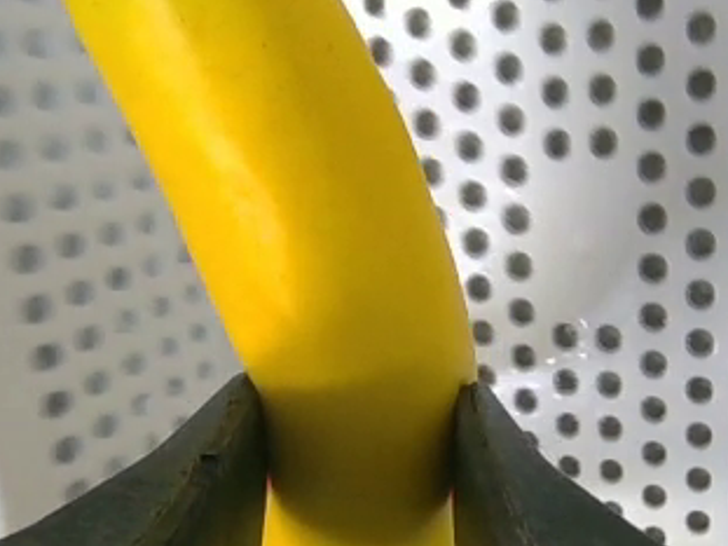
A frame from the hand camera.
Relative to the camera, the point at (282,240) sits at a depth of 5 inches.
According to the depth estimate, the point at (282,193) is 5 inches from the camera.
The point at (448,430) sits 5 inches from the camera.
